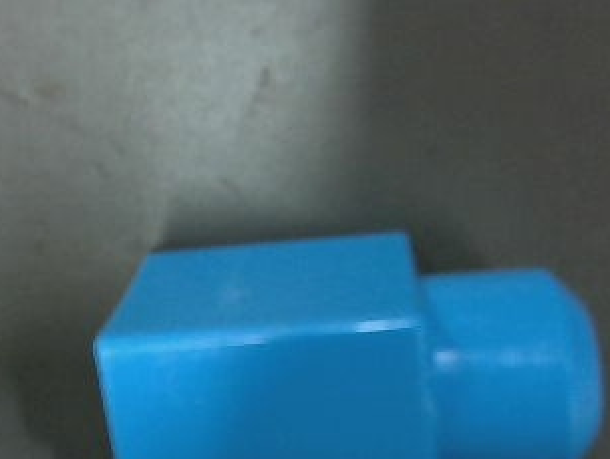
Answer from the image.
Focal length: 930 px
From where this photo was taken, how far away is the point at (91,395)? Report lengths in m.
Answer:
Relative to the camera, the point at (91,395) sits at a depth of 0.142 m.
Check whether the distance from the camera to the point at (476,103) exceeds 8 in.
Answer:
No.
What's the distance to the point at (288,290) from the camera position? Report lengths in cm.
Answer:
The point at (288,290) is at a depth of 11.3 cm.
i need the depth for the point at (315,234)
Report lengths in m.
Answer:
The point at (315,234) is at a depth of 0.132 m.
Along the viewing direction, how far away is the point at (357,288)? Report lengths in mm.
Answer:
The point at (357,288) appears at a camera distance of 112 mm.
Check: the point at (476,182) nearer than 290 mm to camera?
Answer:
Yes.
